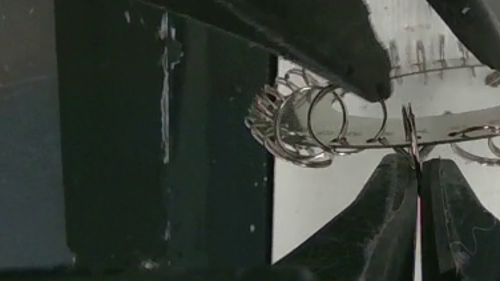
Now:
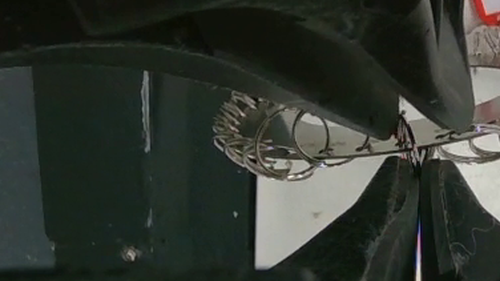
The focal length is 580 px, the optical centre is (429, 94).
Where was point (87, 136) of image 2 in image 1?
[108, 147]
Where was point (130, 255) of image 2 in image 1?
[148, 267]
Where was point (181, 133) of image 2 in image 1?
[199, 144]
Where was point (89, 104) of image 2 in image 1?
[111, 114]
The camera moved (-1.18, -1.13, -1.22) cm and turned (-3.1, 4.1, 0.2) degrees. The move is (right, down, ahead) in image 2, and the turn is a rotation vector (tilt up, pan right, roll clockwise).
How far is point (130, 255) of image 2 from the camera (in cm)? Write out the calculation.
Match in image 1: (148, 267)
Lens distortion: small
With the camera's turn undone = (148, 267) rotated by (3.1, -4.1, -0.2) degrees = (100, 240)
Shift in x = 100 - 130 = -30 px
Pixels from centre = 100 - 429 = -329 px
Depth = (focal length · move right - pixels from centre · move ahead) / shift = (580 · (-1.18) - (-329) · (-1.22)) / (-30) = (-684.4 - 401.38) / (-30) = -1085.78 / (-30) = 36.2 cm
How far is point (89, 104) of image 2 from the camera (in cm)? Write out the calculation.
Match in image 1: (111, 114)
Lens distortion: small
With the camera's turn undone = (111, 114) rotated by (3.1, -4.1, -0.2) degrees = (55, 84)
Shift in x = 55 - 89 = -34 px
Pixels from centre = 55 - 429 = -374 px
Depth = (focal length · move right - pixels from centre · move ahead) / shift = (580 · (-1.18) - (-374) · (-1.22)) / (-34) = (-684.4 - 456.28) / (-34) = -1140.68 / (-34) = 33.5 cm
